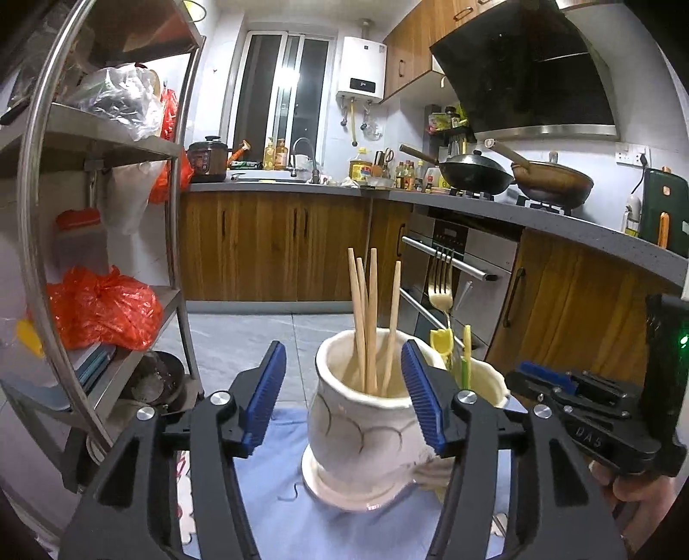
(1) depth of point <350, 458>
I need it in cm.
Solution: About 13.9 centimeters.
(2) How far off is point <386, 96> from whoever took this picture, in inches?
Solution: About 62.2 inches.
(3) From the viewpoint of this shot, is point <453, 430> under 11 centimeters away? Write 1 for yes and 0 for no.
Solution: 1
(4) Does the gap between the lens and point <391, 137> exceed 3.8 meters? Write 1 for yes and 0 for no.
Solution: 0
